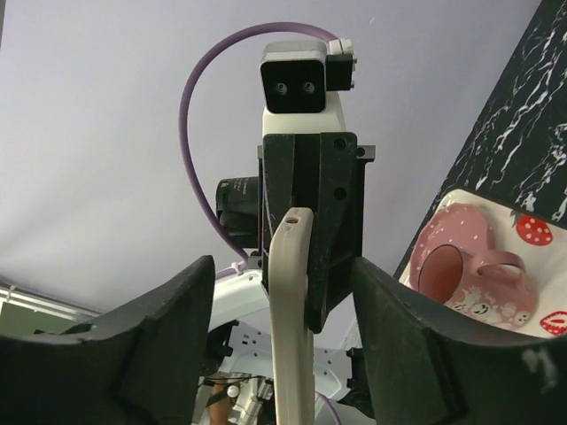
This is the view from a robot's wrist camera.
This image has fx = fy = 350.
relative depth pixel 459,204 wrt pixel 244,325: 104 mm
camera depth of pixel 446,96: 725 mm
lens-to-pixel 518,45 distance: 659 mm
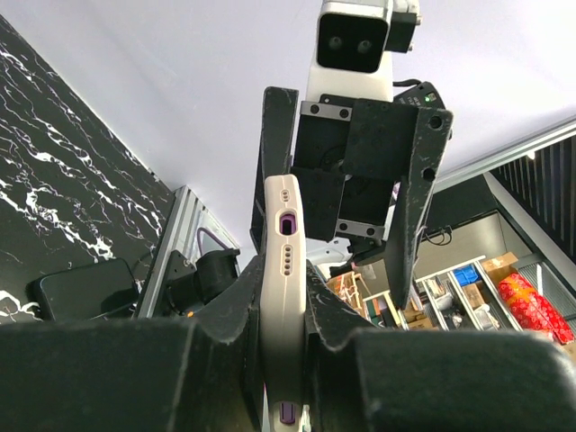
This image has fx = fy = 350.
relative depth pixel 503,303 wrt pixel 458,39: 2850 mm
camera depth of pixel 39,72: 565 mm
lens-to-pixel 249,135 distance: 780 mm
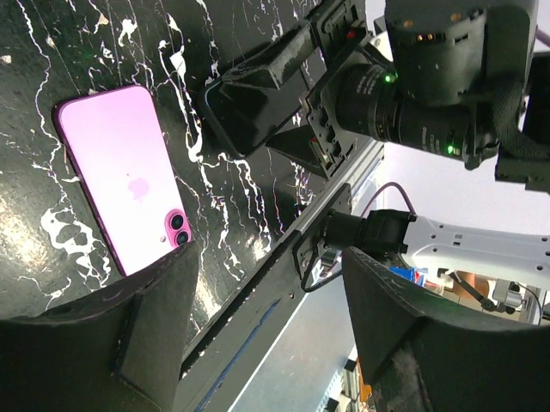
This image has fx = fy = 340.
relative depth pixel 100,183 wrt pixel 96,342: 173 mm
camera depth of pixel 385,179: 832 mm
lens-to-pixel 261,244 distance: 431 mm
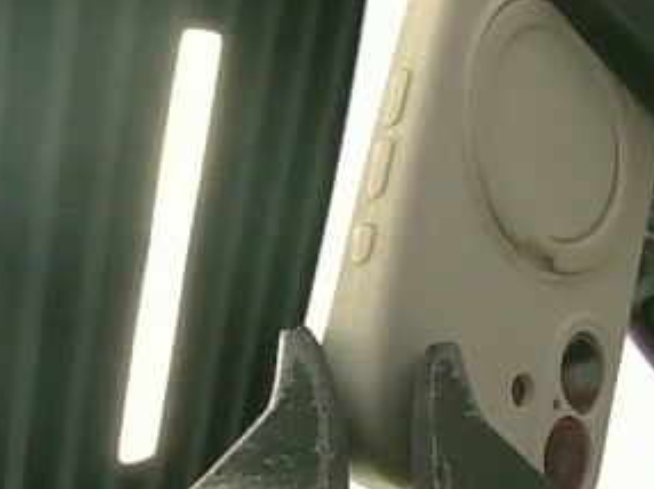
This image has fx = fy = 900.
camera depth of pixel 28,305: 2183 mm
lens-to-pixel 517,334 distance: 166 mm
